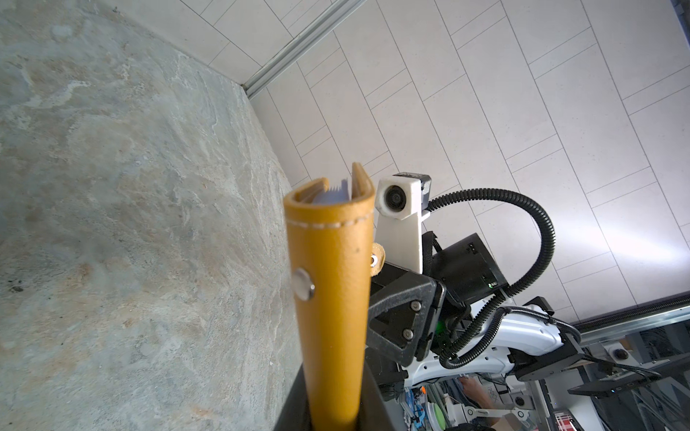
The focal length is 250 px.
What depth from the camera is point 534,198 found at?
67.8 centimetres

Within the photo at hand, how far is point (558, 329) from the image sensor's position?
36.2 cm

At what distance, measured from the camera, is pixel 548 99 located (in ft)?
2.12

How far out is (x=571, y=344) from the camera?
35.0 centimetres

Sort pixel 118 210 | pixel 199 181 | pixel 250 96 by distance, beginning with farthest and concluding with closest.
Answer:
pixel 250 96, pixel 199 181, pixel 118 210

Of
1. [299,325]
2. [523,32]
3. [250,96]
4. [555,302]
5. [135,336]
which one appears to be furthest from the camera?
[250,96]

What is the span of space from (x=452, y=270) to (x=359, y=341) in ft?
0.77

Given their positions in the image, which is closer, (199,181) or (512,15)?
(199,181)

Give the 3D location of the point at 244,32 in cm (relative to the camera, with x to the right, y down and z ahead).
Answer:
(-25.5, -42.8, 62.7)

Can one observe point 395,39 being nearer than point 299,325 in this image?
No

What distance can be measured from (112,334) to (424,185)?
1.057 ft

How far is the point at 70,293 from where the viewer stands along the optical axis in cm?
20.7

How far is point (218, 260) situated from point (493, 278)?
0.37 meters

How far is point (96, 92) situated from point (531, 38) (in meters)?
0.88

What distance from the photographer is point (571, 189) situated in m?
0.66

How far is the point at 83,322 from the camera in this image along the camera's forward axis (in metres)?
0.20

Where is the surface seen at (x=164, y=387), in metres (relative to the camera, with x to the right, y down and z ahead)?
(-0.190, 0.168, 0.236)

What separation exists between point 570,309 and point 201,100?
1.06 metres

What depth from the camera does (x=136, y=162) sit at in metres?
0.33

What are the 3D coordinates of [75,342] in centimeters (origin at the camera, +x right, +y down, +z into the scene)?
(-23.6, 10.3, 19.4)

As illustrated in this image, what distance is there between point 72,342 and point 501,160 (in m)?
0.85

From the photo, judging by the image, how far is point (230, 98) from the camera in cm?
65.2

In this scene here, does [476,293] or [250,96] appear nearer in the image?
[476,293]
